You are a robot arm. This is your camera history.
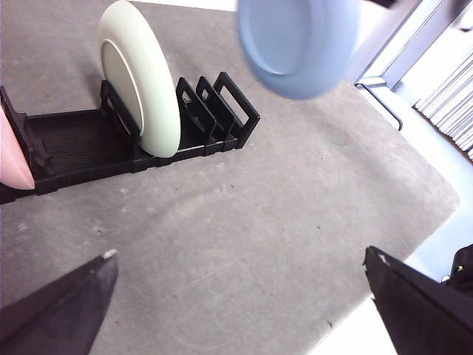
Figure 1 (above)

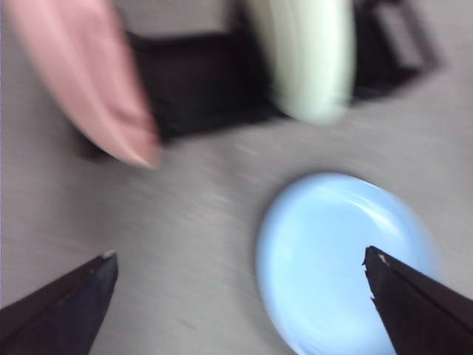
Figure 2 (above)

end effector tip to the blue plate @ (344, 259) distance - 0.28m.
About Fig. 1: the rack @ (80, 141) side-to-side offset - Left: 0.23m.
